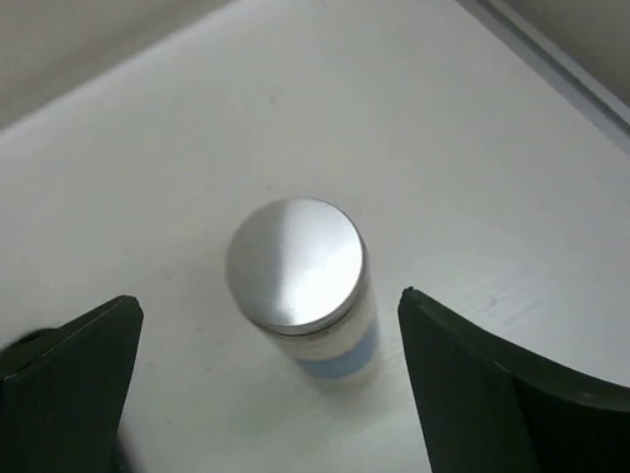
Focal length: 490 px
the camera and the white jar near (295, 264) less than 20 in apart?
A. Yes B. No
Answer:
A
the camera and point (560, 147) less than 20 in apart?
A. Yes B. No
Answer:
A
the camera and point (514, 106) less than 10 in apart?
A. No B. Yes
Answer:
A
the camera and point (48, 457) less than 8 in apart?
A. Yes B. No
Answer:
A
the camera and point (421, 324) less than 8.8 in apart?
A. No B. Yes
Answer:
B
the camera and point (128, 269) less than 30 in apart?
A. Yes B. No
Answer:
A
